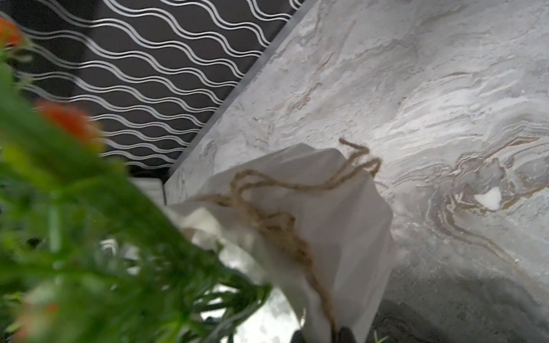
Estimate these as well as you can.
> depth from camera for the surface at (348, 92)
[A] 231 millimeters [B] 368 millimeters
B
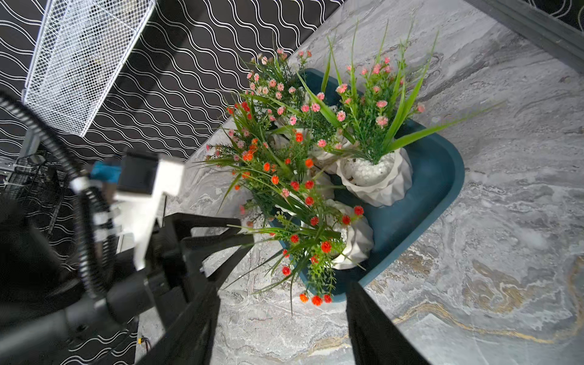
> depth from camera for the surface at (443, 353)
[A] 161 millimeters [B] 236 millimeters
B
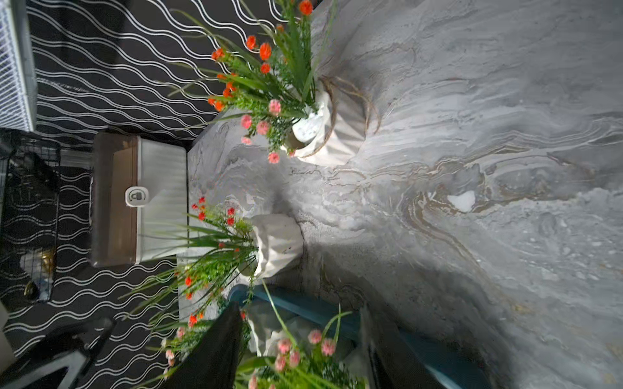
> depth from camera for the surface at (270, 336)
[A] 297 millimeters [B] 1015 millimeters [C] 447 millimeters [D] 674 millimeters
A
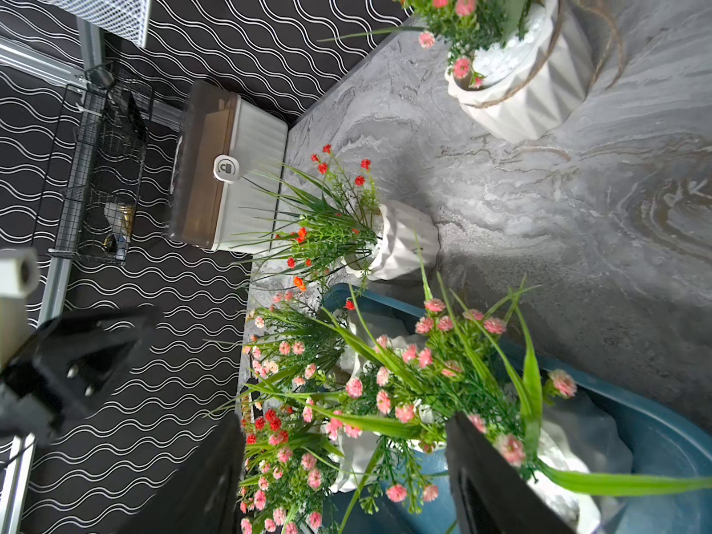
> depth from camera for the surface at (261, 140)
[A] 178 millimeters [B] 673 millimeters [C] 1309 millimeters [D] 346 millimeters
B
